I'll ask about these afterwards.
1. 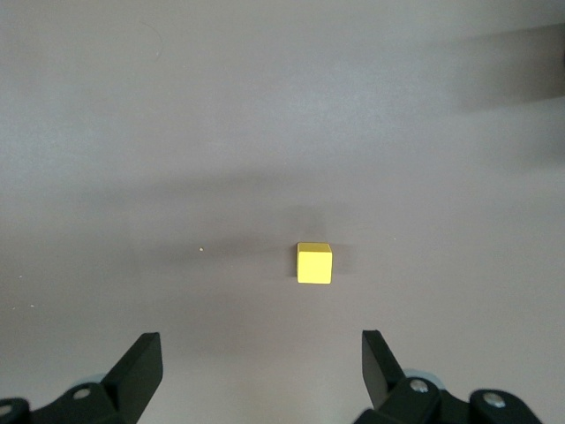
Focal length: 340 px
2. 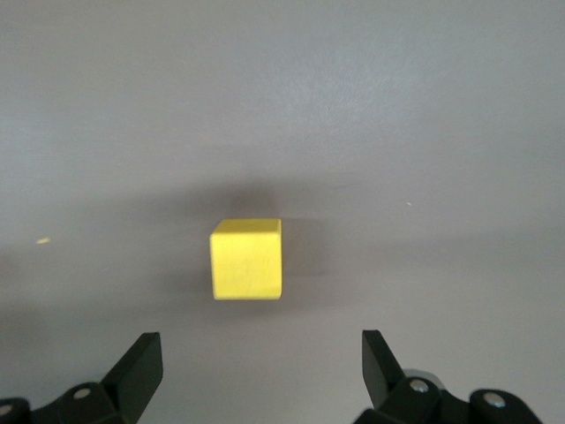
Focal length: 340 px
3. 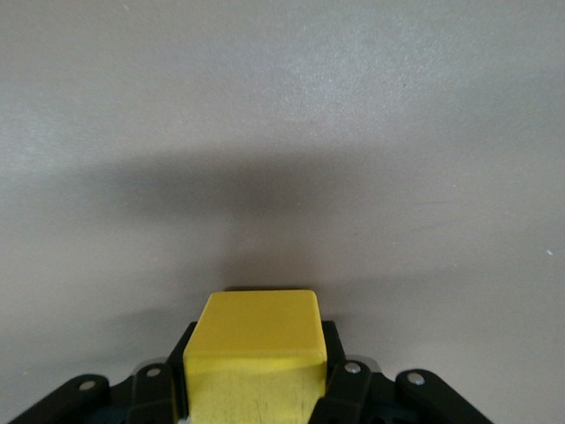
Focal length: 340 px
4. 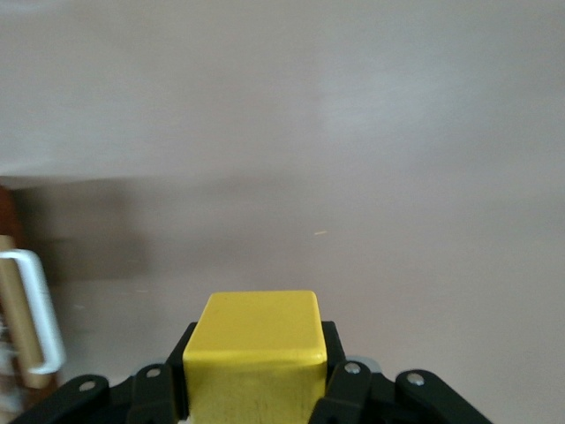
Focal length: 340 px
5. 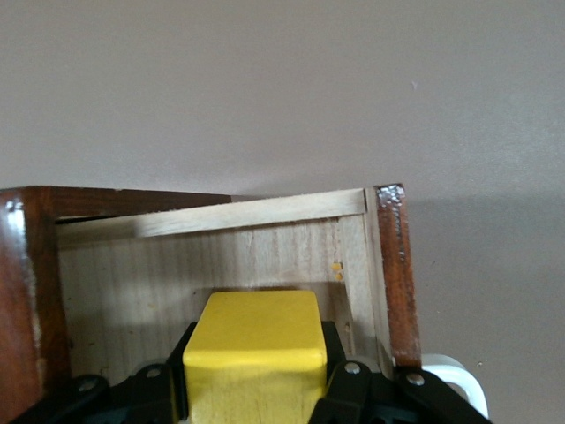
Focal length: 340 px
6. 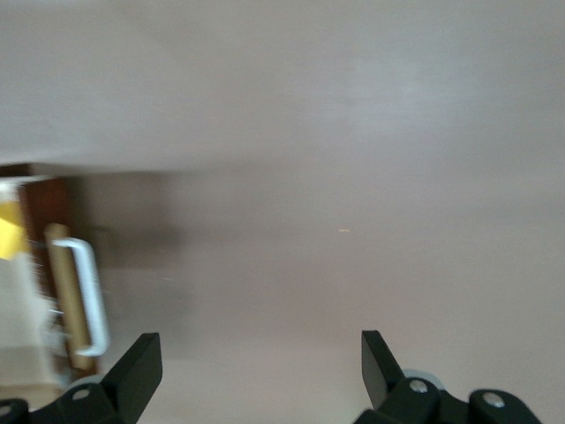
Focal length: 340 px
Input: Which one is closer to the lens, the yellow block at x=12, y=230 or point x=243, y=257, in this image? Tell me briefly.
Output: Closer: the yellow block at x=12, y=230
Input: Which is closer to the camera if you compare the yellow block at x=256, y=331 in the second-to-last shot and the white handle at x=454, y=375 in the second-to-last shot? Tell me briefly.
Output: Should be the yellow block.
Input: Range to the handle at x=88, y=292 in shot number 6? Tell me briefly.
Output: Somewhere near 44.7 centimeters.
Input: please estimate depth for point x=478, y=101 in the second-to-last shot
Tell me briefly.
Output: About 27.3 centimeters.
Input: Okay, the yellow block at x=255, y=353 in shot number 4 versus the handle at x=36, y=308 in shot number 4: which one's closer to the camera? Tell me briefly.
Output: The yellow block is nearer.
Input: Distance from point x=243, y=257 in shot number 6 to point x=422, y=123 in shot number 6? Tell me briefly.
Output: 35.8 centimeters
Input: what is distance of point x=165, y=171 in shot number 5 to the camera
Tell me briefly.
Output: About 32.2 centimeters from the camera.
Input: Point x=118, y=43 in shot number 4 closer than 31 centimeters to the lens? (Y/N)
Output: N.
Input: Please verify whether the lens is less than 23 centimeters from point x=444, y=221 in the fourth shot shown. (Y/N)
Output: N.
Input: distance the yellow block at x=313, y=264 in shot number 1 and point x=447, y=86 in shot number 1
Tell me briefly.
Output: Looks like 32.7 centimeters.
